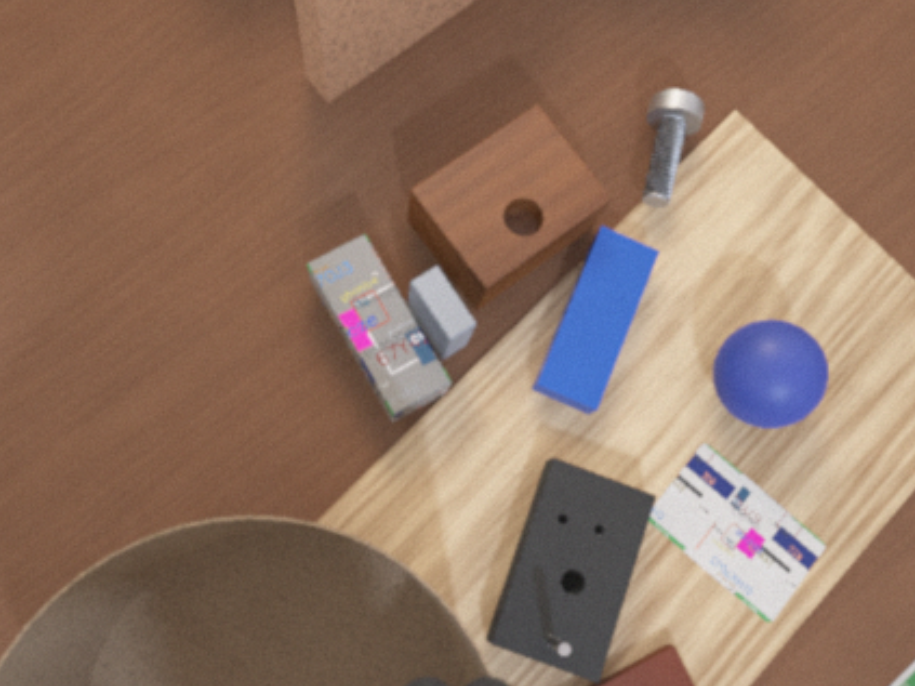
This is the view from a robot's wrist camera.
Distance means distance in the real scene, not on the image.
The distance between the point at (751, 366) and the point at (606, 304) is 8cm.
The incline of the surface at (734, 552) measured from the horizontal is 0°.
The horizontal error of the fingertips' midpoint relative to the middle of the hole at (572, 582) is 9cm.
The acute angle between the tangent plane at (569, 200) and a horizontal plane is 0°.
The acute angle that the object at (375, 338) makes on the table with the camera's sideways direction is 60°.
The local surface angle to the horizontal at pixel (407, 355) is 0°.
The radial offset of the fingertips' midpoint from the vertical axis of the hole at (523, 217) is 20cm.
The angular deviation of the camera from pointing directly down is 14°.
